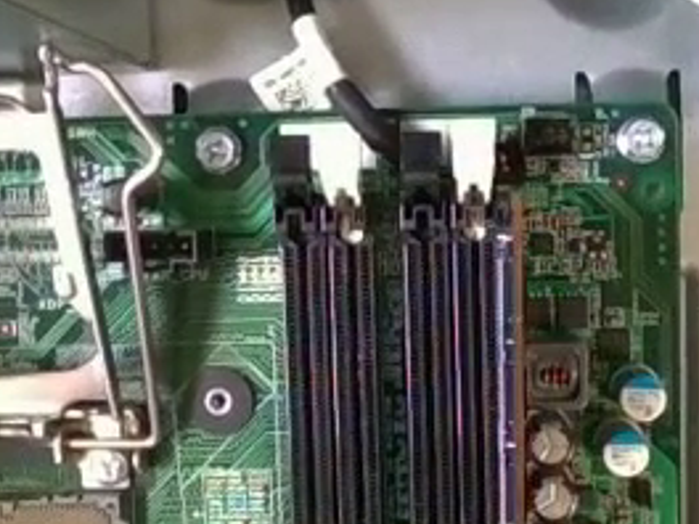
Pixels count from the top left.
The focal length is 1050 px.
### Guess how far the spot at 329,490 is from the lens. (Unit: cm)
17.9

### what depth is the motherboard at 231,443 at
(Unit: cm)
18.6

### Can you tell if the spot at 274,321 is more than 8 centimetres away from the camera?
Yes

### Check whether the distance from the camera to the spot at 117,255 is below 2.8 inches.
No

